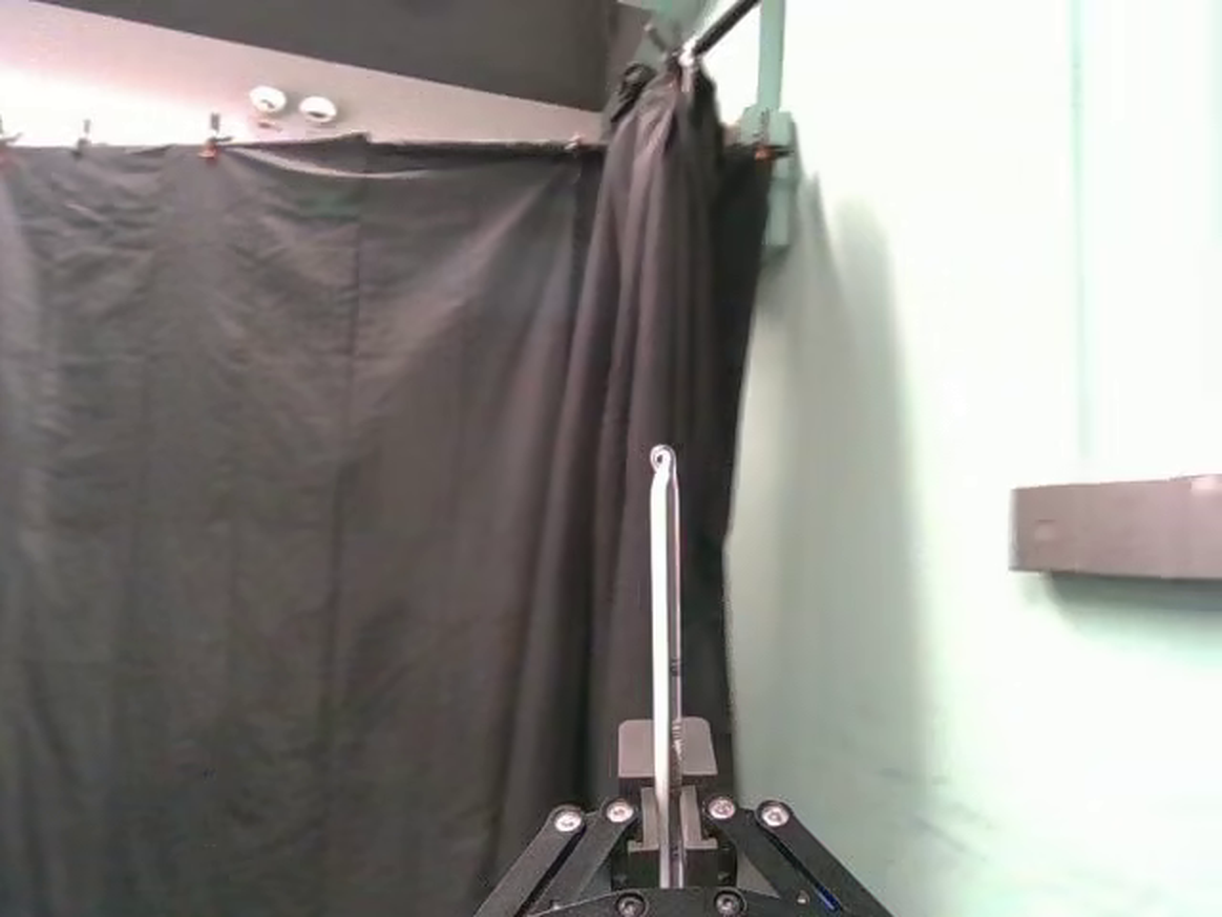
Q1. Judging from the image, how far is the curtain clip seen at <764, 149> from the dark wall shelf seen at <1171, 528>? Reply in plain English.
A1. The actual distance between the curtain clip seen at <764, 149> and the dark wall shelf seen at <1171, 528> is close to 84.9 centimetres.

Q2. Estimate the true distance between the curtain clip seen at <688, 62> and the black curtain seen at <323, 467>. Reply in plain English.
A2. Straight-line distance, the curtain clip seen at <688, 62> to the black curtain seen at <323, 467>: 87.5 centimetres.

